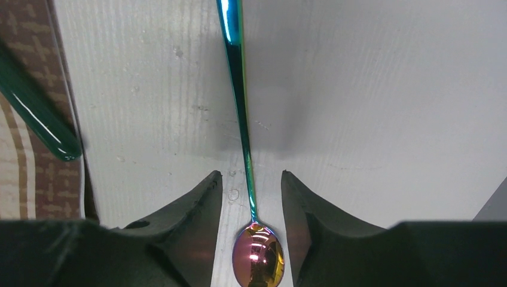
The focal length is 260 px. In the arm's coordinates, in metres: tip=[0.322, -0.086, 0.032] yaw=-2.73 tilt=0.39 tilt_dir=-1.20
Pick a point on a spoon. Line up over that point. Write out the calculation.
Spoon: pixel (257, 252)
Spot straight below the gripper: (251, 162)
Error right in the picture ≈ 0.004 m
Error up in the picture ≈ -0.071 m
Picture right, in the arm's axes = (cos(yaw), sin(yaw)) = (cos(-2.73), sin(-2.73)) = (-0.916, -0.400)
Picture up, in the arm's axes = (-sin(yaw), cos(yaw)) = (0.400, -0.916)
Move = error right × picture right + error up × picture up = 0.004 × (-0.916, -0.400) + (-0.071) × (0.400, -0.916) = (-0.032, 0.063) m
Target = tip + move = (0.322, -0.086) + (-0.032, 0.063) = (0.290, -0.023) m
Distance to move = √((-0.032)² + 0.063²) = 0.071 m
Already lined up (within 0.02 m)? 0.071 ≥ 0.02, so no
